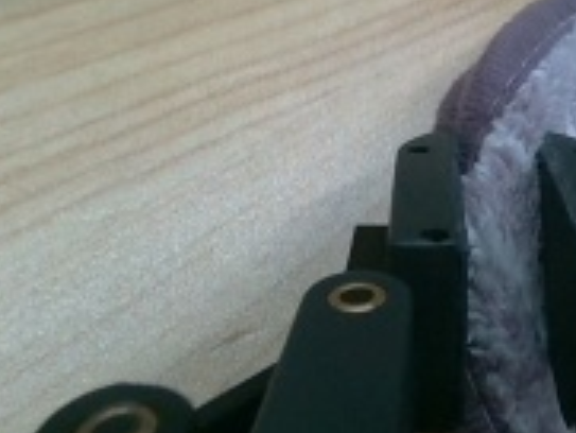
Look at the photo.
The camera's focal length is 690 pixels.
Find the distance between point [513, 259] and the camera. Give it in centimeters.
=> It's about 9.0 cm away.
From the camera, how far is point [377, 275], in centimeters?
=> It's about 7.3 cm away.
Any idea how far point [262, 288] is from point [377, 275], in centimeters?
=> Straight line: 3.7 cm.
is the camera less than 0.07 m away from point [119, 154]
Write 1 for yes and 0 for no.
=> 0
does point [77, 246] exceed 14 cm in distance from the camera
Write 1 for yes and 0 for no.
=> 0
